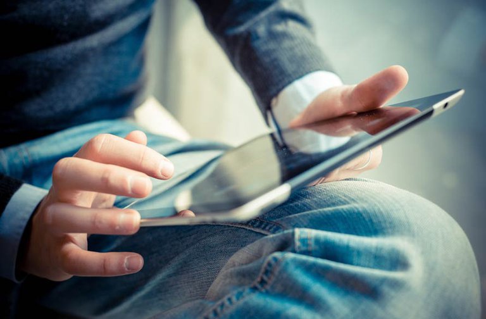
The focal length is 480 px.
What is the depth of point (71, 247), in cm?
35.6
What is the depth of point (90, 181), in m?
0.333
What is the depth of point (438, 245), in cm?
31.5
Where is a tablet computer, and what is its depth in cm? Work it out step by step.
Pixel: (287, 162)
Opposite edges: (140, 223), (462, 92)
Apparent size = sqrt((462 - 140)**2 + (223 - 92)**2) = 348 px
Real size ~ 23.0 cm
Distance = focal length * real size / apparent size = 480 * 23.0 / 348 = 31.7 cm
